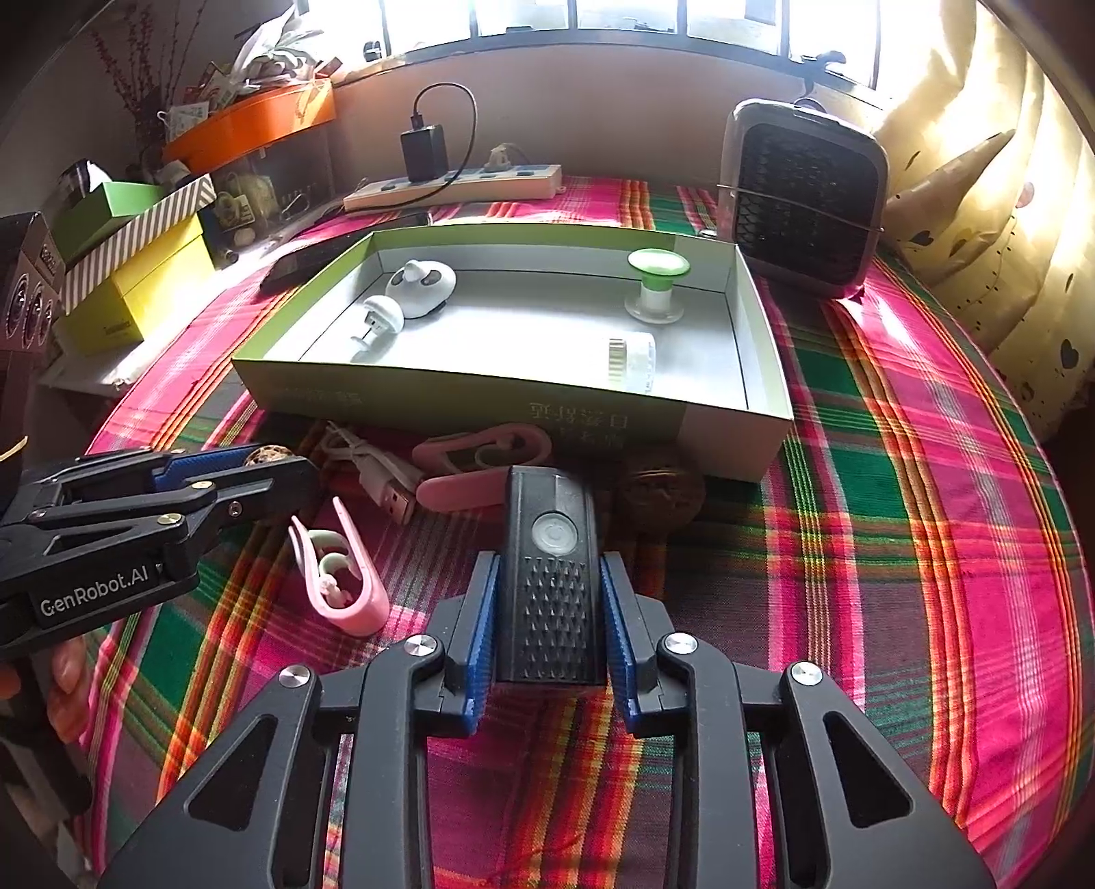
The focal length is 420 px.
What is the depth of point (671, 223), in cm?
32.4
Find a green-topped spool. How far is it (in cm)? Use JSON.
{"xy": [658, 288], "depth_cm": 19.8}
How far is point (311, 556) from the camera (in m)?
0.116
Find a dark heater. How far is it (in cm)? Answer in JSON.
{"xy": [805, 199], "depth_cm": 19.0}
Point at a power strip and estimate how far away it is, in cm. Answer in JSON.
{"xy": [452, 189], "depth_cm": 37.5}
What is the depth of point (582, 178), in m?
0.438
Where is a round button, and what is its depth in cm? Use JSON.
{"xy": [551, 548], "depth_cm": 11.0}
